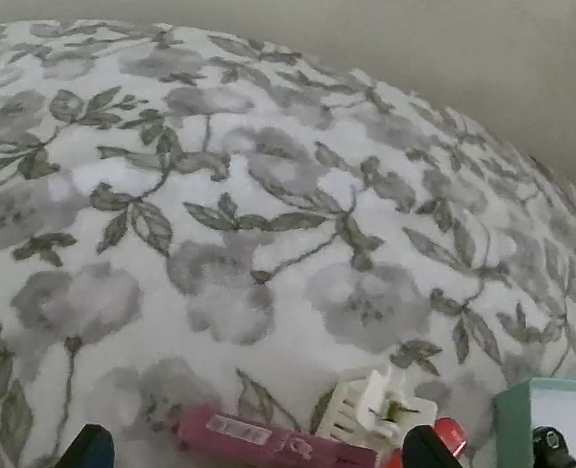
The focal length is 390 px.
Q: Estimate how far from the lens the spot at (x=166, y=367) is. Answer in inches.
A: about 6.4 in
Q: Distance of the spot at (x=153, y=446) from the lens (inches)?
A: about 5.5 in
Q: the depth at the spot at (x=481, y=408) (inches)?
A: about 7.7 in
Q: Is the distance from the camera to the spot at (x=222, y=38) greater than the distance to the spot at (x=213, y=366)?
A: yes
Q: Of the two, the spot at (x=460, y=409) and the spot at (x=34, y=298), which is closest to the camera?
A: the spot at (x=34, y=298)
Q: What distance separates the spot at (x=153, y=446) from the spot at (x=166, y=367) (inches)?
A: about 1.5 in
